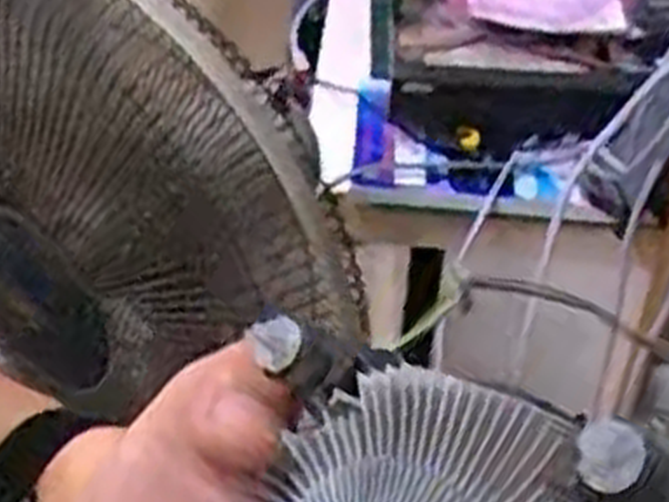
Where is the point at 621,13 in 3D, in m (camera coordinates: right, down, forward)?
(0.250, -0.206, 1.111)

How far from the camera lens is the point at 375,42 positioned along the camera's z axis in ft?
4.237

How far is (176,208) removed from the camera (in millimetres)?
721

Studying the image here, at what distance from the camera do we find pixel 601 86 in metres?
1.061

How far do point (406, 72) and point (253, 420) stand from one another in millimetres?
906

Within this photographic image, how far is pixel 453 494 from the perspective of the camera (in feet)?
0.643

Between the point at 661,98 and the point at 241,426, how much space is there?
532mm

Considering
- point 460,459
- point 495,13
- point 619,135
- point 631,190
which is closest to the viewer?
point 460,459

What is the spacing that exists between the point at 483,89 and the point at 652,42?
0.498ft

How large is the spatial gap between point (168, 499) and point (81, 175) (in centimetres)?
51.8

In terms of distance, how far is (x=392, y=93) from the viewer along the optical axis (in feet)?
3.604

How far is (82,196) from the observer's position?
2.512 feet

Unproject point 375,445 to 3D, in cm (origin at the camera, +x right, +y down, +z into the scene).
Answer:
(0.7, 3.4, 21.4)

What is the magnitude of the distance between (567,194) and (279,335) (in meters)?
0.841

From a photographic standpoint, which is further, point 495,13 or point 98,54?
point 495,13

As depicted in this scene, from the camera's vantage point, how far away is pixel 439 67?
114.4 centimetres

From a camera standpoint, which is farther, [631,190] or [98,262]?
[631,190]

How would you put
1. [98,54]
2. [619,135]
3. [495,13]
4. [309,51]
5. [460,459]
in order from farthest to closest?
[309,51], [495,13], [619,135], [98,54], [460,459]

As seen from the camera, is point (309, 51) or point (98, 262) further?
point (309, 51)

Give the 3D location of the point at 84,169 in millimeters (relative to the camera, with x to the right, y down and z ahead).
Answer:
(-149, -48, 755)

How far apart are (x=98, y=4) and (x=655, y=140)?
0.327 metres

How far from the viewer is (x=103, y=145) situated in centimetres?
74.0

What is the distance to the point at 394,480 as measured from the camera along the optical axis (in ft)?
0.673
